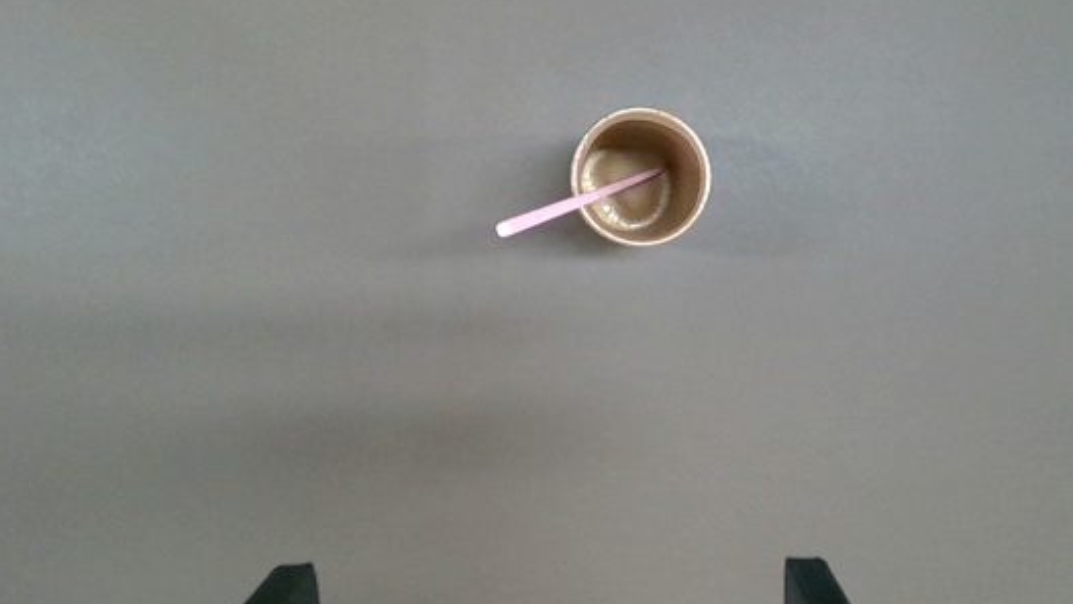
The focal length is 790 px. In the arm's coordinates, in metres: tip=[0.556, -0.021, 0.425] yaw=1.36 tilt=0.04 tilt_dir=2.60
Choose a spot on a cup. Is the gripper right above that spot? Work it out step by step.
Cup: at (637, 139)
Where the gripper would land: (577, 324)
Gap right in the picture: about 0.043 m
Gap up in the picture: about 0.130 m
Picture right, in the arm's axes = (cos(yaw), sin(yaw)) = (cos(1.36), sin(1.36)) = (0.209, 0.978)
Picture up, in the arm's axes = (-sin(yaw), cos(yaw)) = (-0.978, 0.209)
Move = gap right * picture right + gap up * picture up = 0.043 * (0.209, 0.978) + 0.130 * (-0.978, 0.209) = (-0.118, 0.069) m
Goal = tip + move = (0.556, -0.021) + (-0.118, 0.069) = (0.438, 0.048) m
Distance to move = sqrt((-0.118)^2 + 0.069^2) = 0.137 m
Lined up (within 0.02 m)? 0.137 >= 0.02, so no
